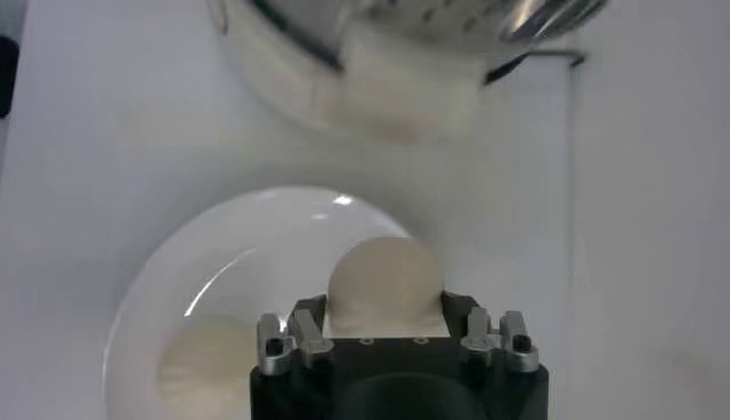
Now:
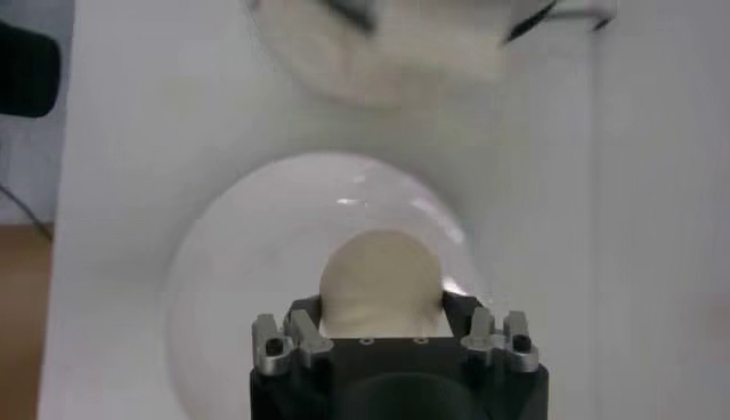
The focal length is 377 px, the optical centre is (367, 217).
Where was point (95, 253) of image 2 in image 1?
[30, 291]
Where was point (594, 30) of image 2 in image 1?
[571, 67]
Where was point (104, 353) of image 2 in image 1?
[33, 404]
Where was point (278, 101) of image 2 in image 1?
[246, 128]
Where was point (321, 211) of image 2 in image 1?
[287, 247]
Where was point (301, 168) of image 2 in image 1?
[267, 202]
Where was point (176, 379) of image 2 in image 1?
out of view
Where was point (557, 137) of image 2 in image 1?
[531, 173]
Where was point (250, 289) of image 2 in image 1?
[206, 330]
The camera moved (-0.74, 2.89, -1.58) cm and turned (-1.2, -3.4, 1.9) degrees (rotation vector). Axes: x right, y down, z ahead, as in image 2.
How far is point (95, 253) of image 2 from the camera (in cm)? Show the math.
In image 1: (30, 291)
Lens distortion: small
Corrected for the turn = (30, 291) rotated by (1.2, 3.4, -1.9) degrees = (72, 290)
Parallax in y = 290 - 253 = 37 px
Pixels from centre = 290 - 217 = 73 px
Depth = (focal length · move down - pixels from centre · move ahead) / parallax = (377 · 2.89 - 73 · (-1.58)) / 37 = (1089.53 - (-115.34)) / 37 = 1204.87 / 37 = 32.6 cm
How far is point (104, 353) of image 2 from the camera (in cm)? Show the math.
In image 1: (33, 404)
Lens distortion: small
Corrected for the turn = (33, 404) rotated by (1.2, 3.4, -1.9) degrees = (80, 396)
Parallax in y = 396 - 353 = 43 px
Pixels from centre = 396 - 217 = 179 px
Depth = (focal length · move down - pixels from centre · move ahead) / parallax = (377 · 2.89 - 179 · (-1.58)) / 43 = (1089.53 - (-282.82)) / 43 = 1372.35 / 43 = 31.9 cm
